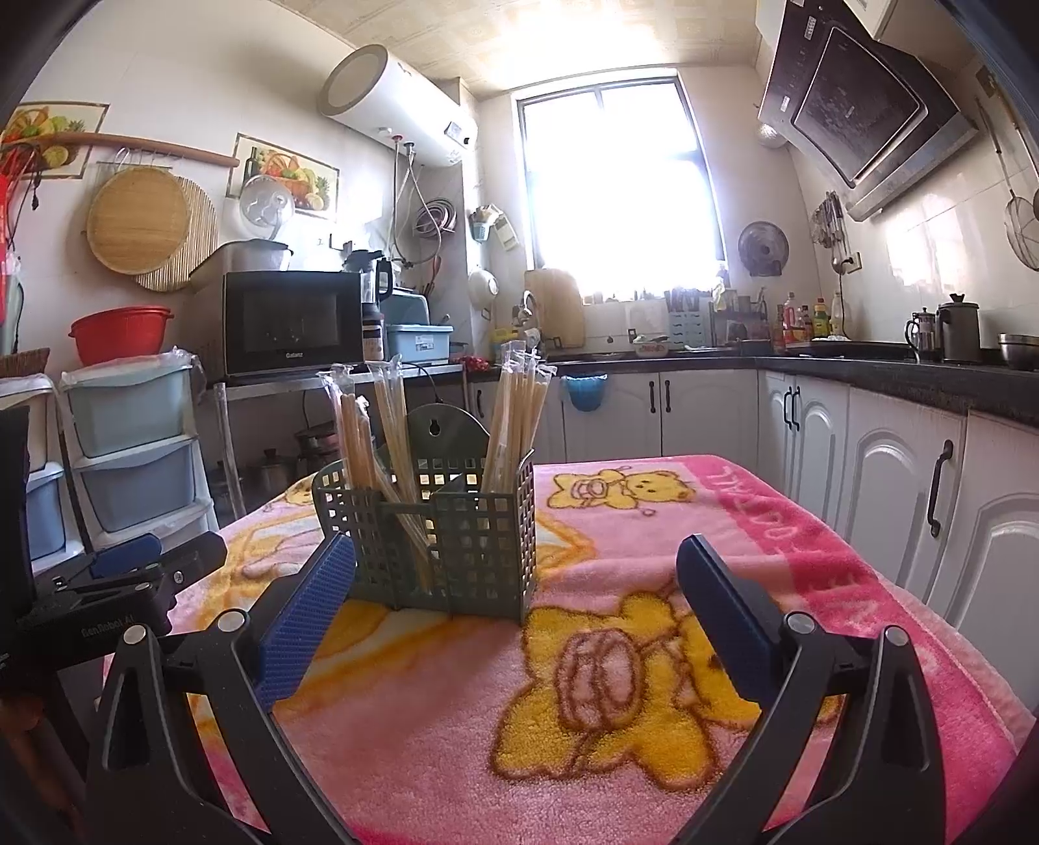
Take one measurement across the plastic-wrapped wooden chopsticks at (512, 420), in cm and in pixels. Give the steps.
Real size ≈ 3.9 cm
Edges: (492, 416), (537, 427)
Size in the image = sqrt((537 - 492)^2 + (427 - 416)^2) = 46 px
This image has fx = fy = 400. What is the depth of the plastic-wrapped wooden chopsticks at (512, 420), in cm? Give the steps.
Depth = focal length * real size / size in the image = 400 * 3.9 / 46 = 33.9 cm
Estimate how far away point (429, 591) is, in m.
0.296
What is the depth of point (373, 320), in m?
1.260
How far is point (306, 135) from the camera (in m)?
1.203
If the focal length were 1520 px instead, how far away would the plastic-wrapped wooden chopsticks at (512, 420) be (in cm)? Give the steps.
Depth = focal length * real size / size in the image = 1520 * 3.9 / 46 = 128.9 cm
